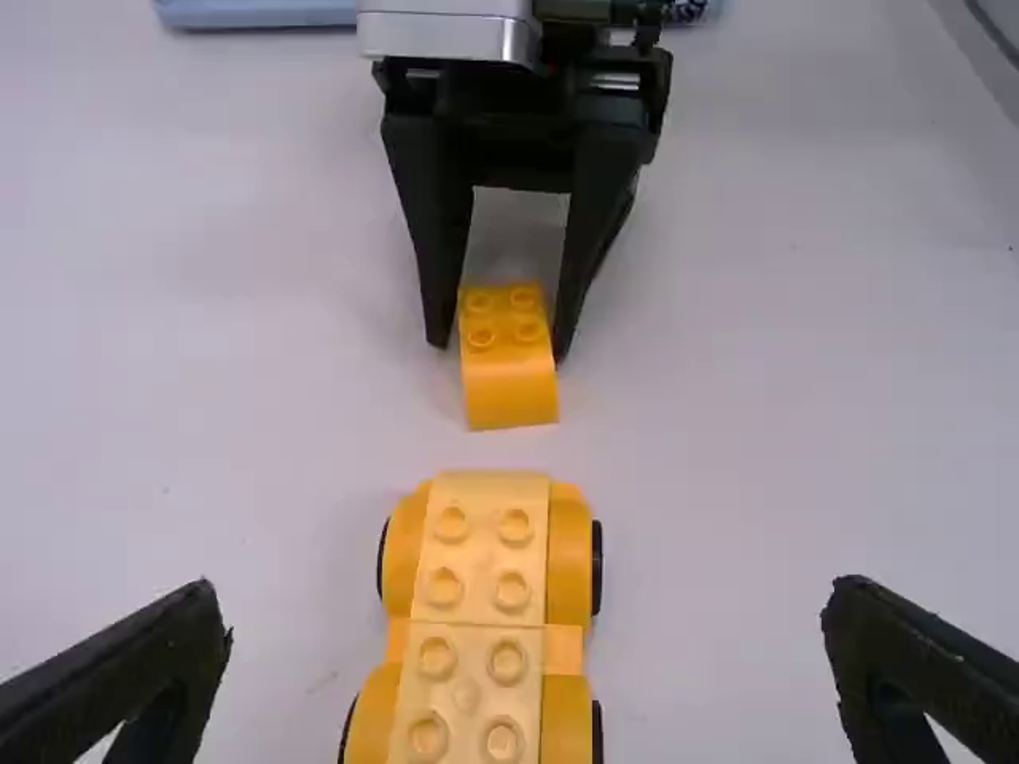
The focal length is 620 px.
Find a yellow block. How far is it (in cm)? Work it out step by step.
Pixel: (507, 365)
Endpoints: (501, 288), (513, 426)
Apparent size = √((513 − 501)² + (426 − 288)²) = 139 px
True size ≈ 5.2 cm
Distance from the camera = focal length × true size ÷ apparent size = 620 × 5.2 ÷ 139 = 23.2 cm
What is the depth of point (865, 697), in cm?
8.4
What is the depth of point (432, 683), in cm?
13.9
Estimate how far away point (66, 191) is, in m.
0.31
